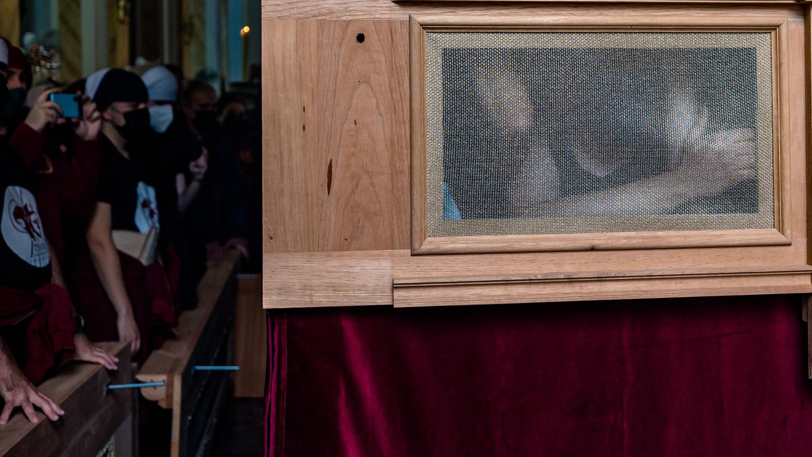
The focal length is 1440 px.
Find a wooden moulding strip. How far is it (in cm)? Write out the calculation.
Pixel: (601, 288)
Edges: (393, 298), (811, 279)
Size in pixels = √((811 - 393)² + (298 - 279)²) = 418 px
Physical size ≈ 79.2 cm
Distance from the camera = focal length · physical size / size in pixels = 1440 · 79.2 / 418 = 272.8 cm
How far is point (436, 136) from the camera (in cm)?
273.3
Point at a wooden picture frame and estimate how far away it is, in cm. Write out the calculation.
Pixel: (602, 26)
Edges: (413, 135), (784, 125)
Size in pixels = √((784 - 413)² + (135 - 125)²) = 371 px
Physical size ≈ 71.2 cm
Distance from the camera = focal length · physical size / size in pixels = 1440 · 71.2 / 371 = 276.4 cm
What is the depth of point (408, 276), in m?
2.690
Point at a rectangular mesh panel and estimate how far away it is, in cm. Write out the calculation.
Pixel: (596, 130)
Edges: (426, 134), (770, 130)
Size in pixels = √((770 - 426)² + (134 - 130)²) = 344 px
Physical size ≈ 66.4 cm
Distance from the camera = focal length · physical size / size in pixels = 1440 · 66.4 / 344 = 278.0 cm
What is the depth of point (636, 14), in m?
2.782
